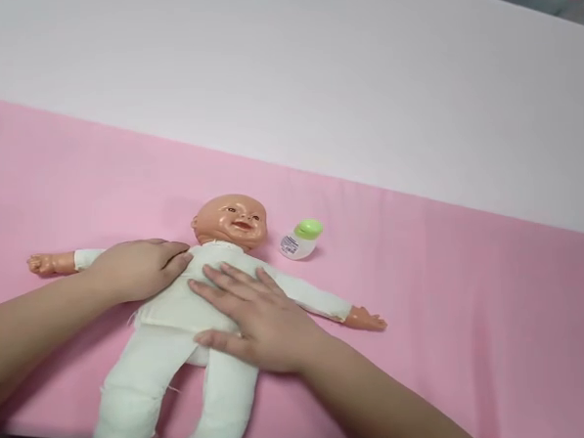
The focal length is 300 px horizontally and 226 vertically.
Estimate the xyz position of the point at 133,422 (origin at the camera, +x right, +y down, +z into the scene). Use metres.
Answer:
(-0.128, 0.221, 0.211)

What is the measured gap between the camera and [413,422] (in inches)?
11.45

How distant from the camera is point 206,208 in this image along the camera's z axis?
460mm

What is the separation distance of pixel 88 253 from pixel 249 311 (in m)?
0.24

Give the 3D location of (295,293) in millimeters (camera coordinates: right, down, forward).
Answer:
(4, 145, 449)

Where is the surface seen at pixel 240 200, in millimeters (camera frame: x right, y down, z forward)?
(-80, -37, 461)

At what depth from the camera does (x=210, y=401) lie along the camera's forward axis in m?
0.26

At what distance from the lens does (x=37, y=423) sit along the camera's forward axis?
8.64 inches

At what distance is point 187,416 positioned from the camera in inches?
10.57

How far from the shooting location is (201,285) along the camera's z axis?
0.34 m

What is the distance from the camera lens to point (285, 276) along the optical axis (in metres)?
0.47

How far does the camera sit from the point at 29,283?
0.32 meters

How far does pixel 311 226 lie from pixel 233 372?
306 mm

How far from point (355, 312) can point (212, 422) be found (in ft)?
0.94

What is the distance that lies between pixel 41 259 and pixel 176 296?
0.19 metres

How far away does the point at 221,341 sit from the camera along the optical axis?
28.4 centimetres

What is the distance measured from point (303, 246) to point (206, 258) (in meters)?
0.19

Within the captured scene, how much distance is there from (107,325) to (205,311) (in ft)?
0.43
